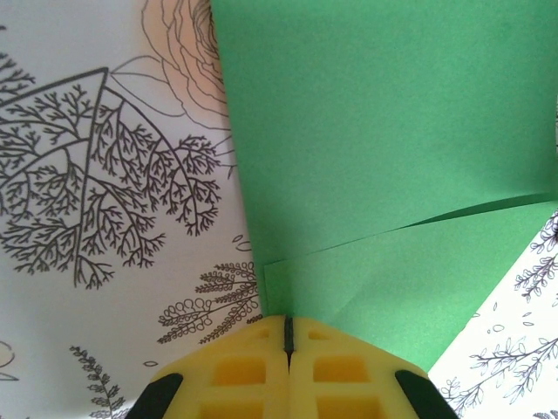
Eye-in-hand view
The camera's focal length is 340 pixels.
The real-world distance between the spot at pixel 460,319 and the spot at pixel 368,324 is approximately 3.5 centimeters.
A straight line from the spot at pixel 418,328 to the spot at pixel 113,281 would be 8.9 centimeters long.
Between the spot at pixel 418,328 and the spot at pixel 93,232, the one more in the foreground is the spot at pixel 93,232.
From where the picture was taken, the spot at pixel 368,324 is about 10.2 centimeters away.
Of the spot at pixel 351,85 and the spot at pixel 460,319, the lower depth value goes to the spot at pixel 351,85.
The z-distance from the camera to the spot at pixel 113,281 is 7.9 centimeters.
